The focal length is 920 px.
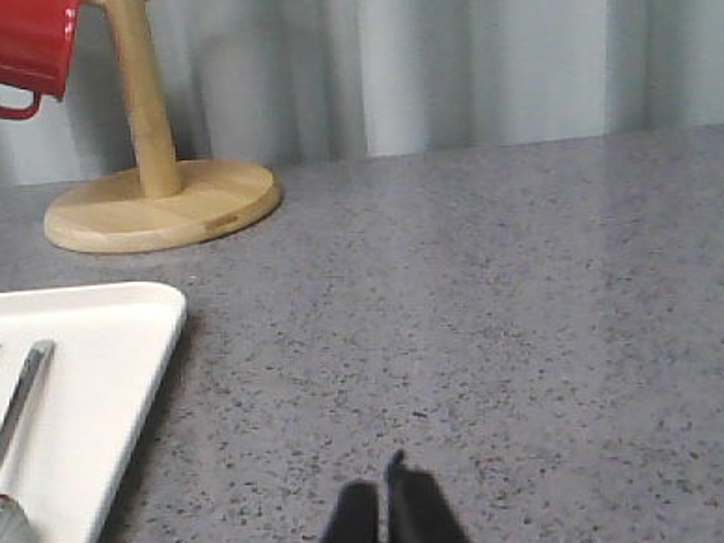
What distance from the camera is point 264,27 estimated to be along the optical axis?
0.65 m

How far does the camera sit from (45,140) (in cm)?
68.5

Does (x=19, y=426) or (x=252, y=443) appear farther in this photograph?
(x=19, y=426)

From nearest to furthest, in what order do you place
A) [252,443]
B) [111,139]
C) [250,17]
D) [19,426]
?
[252,443] < [19,426] < [250,17] < [111,139]

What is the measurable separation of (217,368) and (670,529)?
0.20 metres

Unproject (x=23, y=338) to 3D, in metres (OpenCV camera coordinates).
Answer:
(-0.162, 0.032, 0.442)

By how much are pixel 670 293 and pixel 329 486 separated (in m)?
0.20

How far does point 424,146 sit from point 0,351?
34.5 cm

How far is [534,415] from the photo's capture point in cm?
34.5

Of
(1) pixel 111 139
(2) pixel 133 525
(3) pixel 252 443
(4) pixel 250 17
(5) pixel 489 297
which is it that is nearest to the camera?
(2) pixel 133 525

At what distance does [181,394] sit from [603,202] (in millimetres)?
285

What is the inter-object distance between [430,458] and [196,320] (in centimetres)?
16.8

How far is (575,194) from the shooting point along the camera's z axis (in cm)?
56.1

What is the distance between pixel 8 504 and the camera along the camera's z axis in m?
0.30

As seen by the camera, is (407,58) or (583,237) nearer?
(583,237)

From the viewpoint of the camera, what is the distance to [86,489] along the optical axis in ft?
1.07

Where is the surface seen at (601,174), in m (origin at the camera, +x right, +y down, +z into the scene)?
(0.154, -0.062, 0.589)

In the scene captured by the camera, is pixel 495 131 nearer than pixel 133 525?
No

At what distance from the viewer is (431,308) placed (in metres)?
0.43

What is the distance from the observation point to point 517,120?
0.67m

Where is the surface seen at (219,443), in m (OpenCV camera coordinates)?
(-0.054, 0.065, 0.348)

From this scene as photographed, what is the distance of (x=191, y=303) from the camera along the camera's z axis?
468 millimetres

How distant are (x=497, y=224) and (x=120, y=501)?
283 mm
